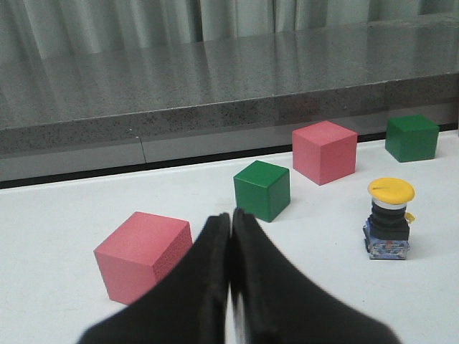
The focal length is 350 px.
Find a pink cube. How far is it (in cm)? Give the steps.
Location: (139, 254)
Opposite edges: (105, 285), (176, 219)
Size in the image = sqrt((176 - 105)**2 + (285 - 219)**2) = 97 px
Real size ~ 8.5 cm
Distance = focal length * real size / size in the image = 350 * 8.5 / 97 = 30.7 cm
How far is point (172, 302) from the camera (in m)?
0.068
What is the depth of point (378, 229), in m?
0.330
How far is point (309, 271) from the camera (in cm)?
33.7
